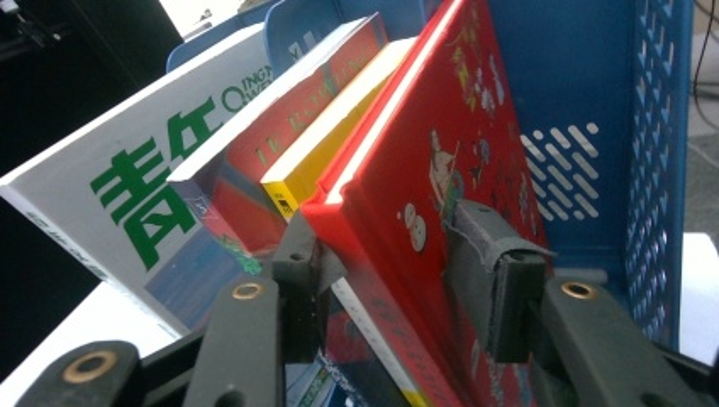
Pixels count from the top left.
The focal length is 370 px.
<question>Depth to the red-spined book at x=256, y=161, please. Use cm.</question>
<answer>15.0 centimetres</answer>
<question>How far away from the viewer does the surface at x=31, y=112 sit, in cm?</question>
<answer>115.2 centimetres</answer>
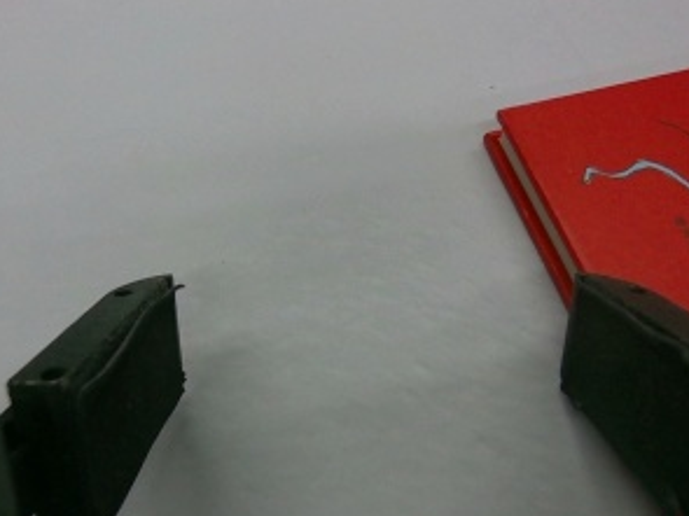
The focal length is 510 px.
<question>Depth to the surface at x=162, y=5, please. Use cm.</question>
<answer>16.7 centimetres</answer>
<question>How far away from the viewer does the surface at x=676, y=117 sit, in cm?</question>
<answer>11.9 centimetres</answer>
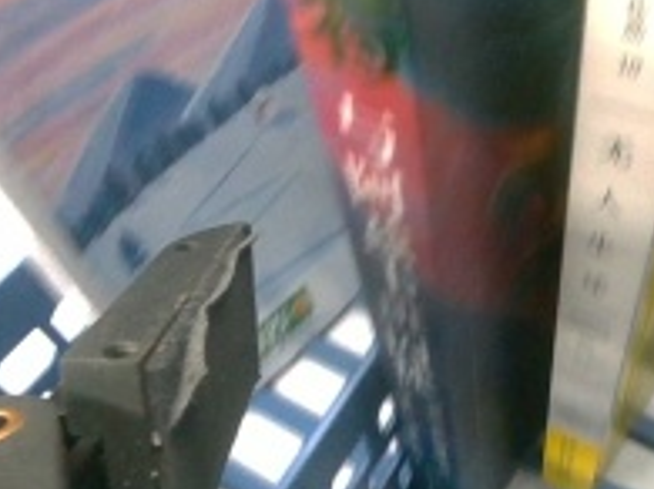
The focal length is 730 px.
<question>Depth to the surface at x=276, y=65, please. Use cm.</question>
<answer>17.3 centimetres</answer>
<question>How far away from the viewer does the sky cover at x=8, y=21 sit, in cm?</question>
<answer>12.5 centimetres</answer>
